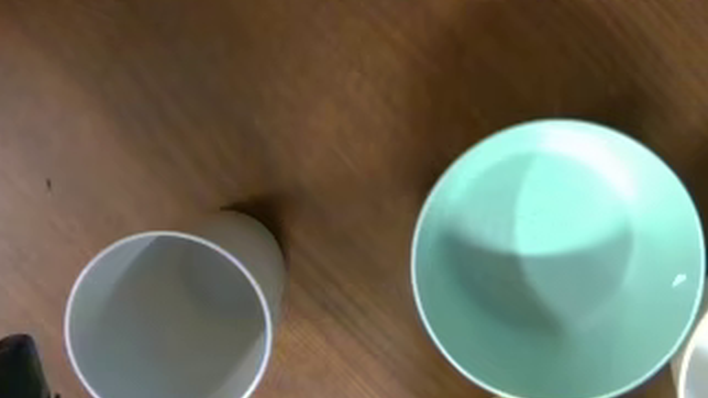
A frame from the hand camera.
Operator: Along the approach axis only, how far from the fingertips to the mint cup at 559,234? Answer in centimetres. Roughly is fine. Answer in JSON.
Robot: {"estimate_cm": 21}
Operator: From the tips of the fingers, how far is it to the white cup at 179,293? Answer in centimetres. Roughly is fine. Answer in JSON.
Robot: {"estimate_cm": 28}
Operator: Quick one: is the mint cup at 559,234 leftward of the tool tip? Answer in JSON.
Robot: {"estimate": false}
